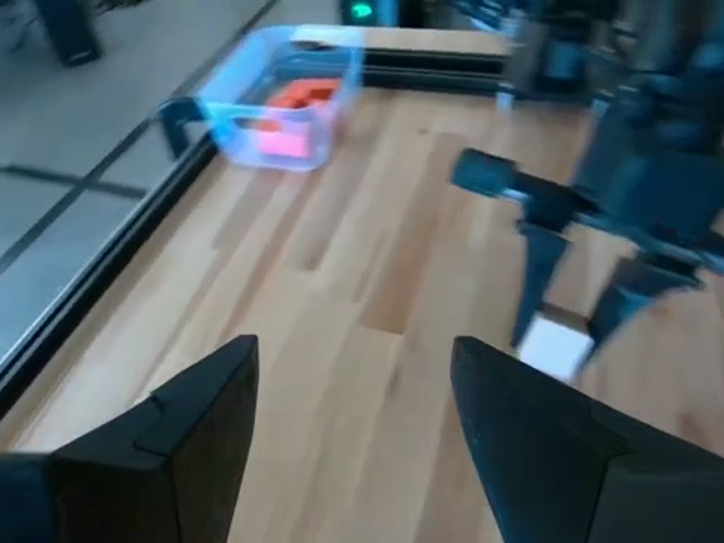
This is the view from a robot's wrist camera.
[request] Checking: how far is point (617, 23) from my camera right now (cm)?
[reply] 54.5 cm
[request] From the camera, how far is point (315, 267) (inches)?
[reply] 17.5 in
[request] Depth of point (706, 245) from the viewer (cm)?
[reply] 26.9 cm
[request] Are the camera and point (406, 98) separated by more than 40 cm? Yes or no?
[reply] yes
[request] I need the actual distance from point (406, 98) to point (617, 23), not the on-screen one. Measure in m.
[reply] 0.238 m
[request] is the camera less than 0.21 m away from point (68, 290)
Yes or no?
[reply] no
